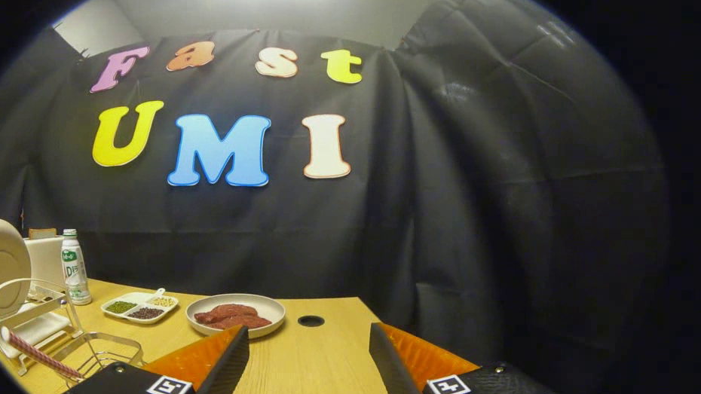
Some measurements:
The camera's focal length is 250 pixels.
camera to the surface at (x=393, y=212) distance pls ~0.837 meters
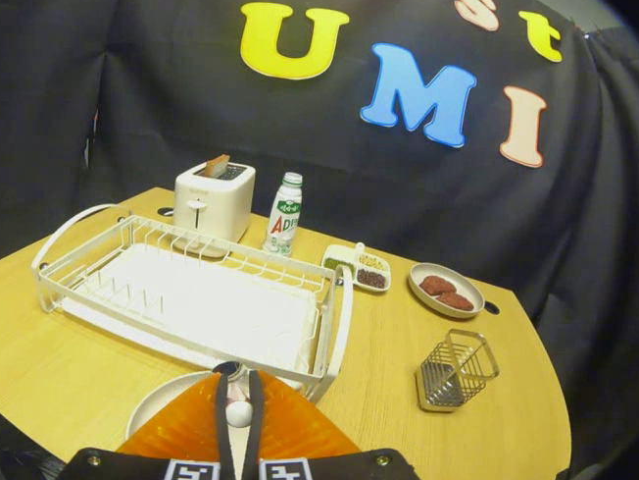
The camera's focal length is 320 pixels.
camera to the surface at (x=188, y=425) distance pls ~0.082 meters
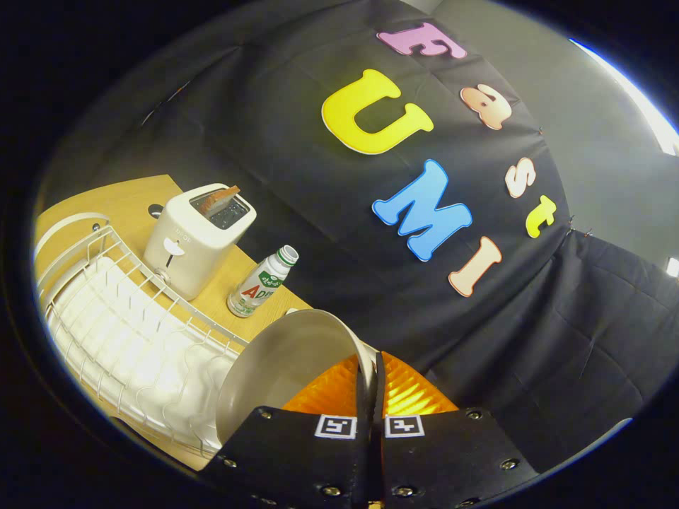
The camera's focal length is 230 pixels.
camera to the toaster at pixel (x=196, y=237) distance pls ~0.277 meters
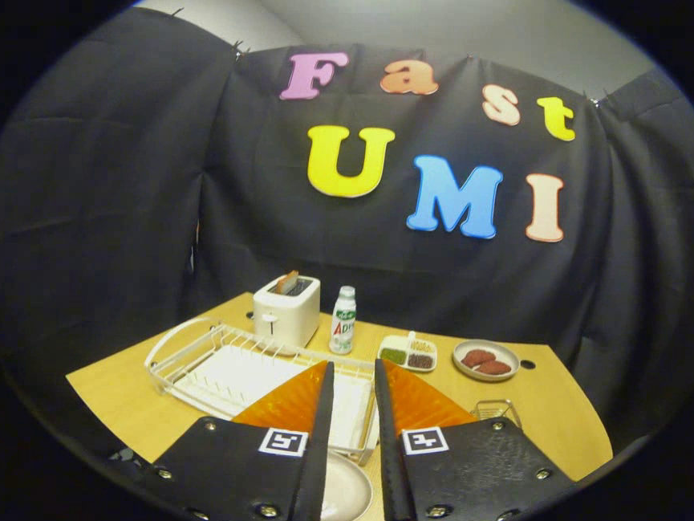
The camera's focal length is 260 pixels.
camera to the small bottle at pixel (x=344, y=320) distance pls ~0.592 meters
